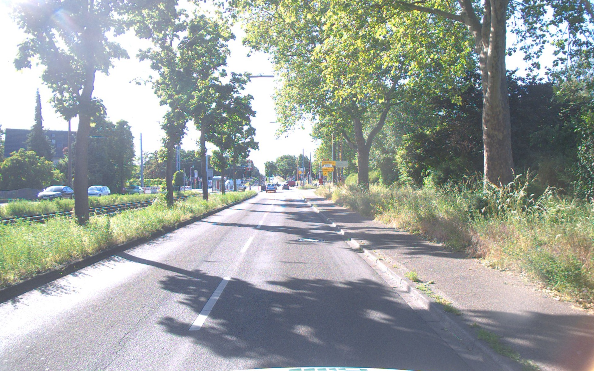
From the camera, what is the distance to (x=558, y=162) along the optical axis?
18523 millimetres

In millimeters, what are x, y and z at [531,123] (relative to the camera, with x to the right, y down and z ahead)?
(10771, -2627, 23442)

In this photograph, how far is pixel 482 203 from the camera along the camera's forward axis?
11398 mm

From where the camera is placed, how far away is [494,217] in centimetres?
919

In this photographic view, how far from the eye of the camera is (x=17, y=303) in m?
6.32

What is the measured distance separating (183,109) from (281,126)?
1468cm

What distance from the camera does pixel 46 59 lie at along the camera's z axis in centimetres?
1095

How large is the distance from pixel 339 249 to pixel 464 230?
2742mm

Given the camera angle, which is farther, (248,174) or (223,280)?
(248,174)

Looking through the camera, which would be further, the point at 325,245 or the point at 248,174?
the point at 248,174

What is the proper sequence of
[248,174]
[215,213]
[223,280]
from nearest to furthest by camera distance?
[223,280]
[215,213]
[248,174]

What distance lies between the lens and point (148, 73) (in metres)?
21.6

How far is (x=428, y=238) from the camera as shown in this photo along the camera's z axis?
483 inches

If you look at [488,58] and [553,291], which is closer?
[553,291]

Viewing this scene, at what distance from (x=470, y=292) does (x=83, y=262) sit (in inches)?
266

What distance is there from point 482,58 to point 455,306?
746 cm

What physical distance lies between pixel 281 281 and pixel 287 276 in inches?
16.4

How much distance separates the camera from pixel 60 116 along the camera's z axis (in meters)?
12.1

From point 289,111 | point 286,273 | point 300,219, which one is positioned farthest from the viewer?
point 289,111

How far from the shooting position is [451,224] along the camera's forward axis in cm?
1129

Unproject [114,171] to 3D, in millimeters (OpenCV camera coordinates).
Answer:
(-27446, -1589, 73247)

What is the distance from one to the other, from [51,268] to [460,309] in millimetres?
6358

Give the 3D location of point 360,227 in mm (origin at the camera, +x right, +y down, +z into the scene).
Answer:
(1899, 1386, 16227)
